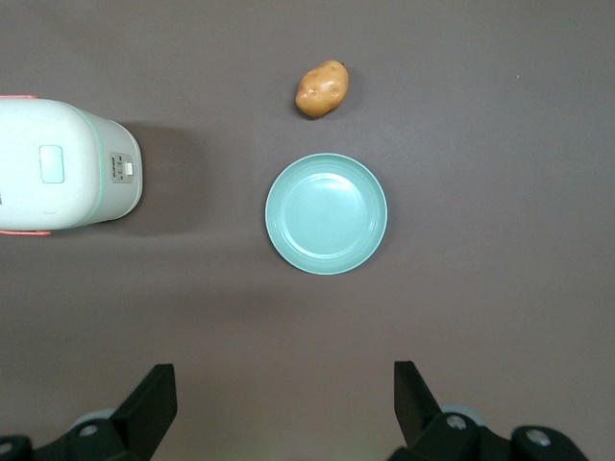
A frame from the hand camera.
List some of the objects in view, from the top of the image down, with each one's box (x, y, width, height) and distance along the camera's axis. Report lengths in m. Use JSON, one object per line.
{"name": "brown potato", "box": [295, 61, 54, 56], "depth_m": 0.554}
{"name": "white rice cooker", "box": [0, 95, 142, 139], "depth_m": 0.441}
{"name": "light blue plate", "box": [265, 154, 122, 121], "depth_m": 0.619}

